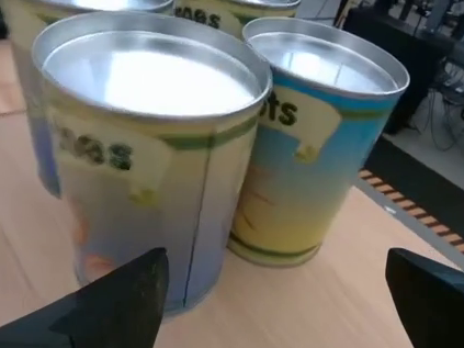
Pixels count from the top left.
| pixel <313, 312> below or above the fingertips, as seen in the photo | Below. |
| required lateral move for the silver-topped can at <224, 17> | Left. |
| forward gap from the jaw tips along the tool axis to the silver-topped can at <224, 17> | 4 inches. |
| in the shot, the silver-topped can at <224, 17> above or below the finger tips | Above. |
